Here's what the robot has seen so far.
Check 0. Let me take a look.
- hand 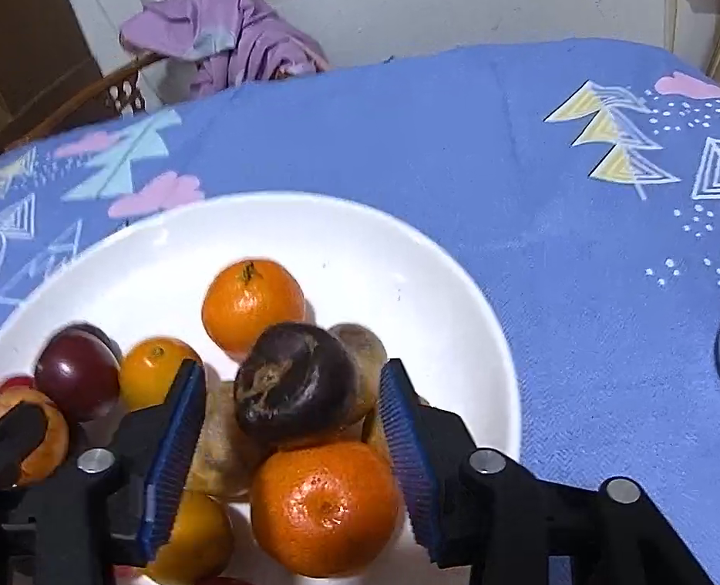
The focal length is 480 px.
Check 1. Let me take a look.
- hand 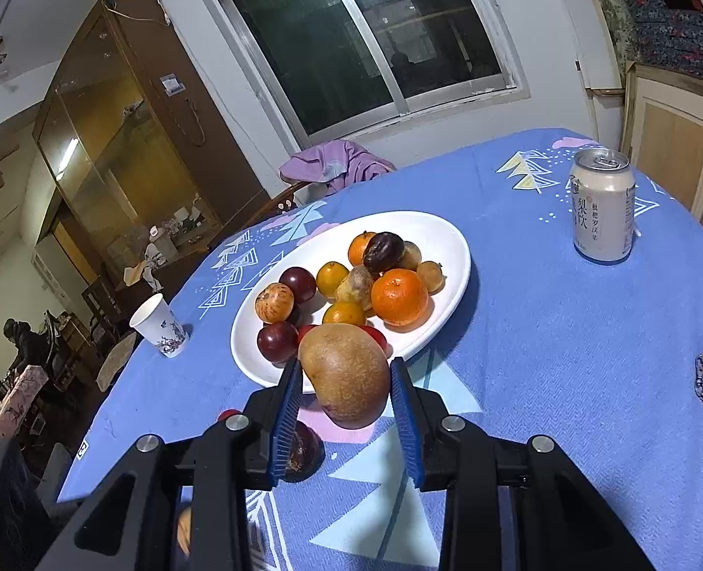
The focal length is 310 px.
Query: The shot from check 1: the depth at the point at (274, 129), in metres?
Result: 1.316 metres
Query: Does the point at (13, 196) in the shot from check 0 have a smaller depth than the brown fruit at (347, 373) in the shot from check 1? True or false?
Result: False
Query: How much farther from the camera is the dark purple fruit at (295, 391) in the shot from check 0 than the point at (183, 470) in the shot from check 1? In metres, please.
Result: 0.069 metres
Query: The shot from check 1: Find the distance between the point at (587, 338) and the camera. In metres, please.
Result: 0.171 metres
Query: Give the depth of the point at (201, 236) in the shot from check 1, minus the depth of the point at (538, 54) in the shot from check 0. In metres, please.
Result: 0.858 metres
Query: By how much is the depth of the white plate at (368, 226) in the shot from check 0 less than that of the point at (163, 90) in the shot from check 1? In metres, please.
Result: 0.697 metres
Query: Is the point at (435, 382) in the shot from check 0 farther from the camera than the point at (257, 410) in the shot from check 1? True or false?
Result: True
